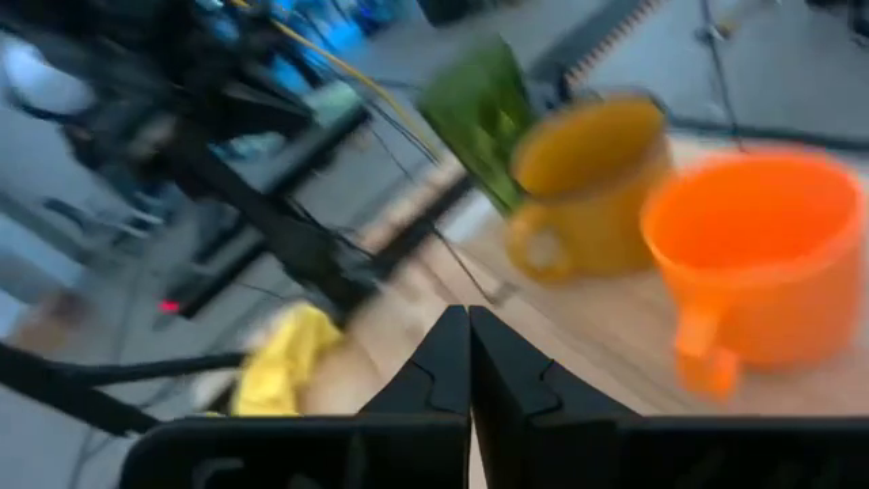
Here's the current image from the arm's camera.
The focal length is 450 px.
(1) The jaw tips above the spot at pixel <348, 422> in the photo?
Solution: yes
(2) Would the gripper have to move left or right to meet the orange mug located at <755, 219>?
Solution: right
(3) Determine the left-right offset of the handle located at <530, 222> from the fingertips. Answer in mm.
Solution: right 58
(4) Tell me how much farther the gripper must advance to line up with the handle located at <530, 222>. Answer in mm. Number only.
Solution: 202
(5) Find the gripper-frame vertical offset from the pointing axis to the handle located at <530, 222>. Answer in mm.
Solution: down 37
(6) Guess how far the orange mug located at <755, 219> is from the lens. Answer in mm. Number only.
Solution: 237
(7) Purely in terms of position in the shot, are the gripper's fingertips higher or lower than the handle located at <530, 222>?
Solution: lower
